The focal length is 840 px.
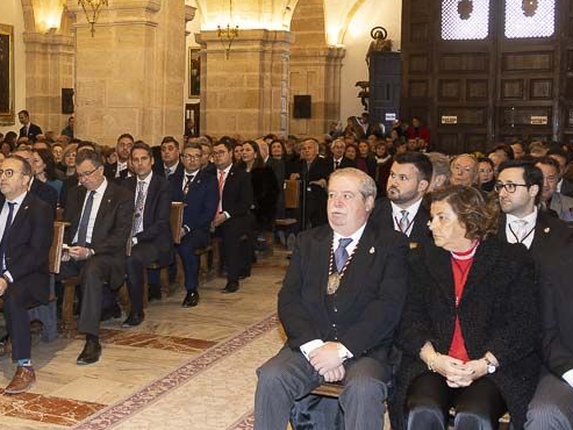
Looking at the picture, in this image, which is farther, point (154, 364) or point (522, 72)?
point (522, 72)

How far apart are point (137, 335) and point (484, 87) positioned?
1336 cm

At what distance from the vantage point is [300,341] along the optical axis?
3.75 meters

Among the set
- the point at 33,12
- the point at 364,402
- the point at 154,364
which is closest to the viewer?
the point at 364,402

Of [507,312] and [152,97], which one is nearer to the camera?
[507,312]

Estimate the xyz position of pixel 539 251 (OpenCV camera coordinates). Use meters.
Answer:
(1.05, 0.15, 3.76)

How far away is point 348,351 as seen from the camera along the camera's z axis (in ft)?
12.1

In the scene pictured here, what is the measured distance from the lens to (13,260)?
16.9ft

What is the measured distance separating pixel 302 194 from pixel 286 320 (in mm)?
6047

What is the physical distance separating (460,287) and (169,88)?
28.1ft

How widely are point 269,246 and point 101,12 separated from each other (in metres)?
3.96

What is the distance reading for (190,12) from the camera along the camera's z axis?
12515mm

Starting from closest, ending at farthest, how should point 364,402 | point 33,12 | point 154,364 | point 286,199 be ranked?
point 364,402 → point 154,364 → point 286,199 → point 33,12

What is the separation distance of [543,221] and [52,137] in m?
8.11

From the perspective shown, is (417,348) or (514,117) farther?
(514,117)

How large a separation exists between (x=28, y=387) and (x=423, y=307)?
2.49m

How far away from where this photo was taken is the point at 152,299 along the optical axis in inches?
292

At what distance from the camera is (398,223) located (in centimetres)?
495

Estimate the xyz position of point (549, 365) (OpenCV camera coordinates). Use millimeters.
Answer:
(1018, 590, 3550)

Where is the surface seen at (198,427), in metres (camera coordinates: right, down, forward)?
(-0.47, 1.11, 4.44)

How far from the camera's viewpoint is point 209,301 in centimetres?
749

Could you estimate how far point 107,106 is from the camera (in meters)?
11.3

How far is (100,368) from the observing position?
5.32 metres
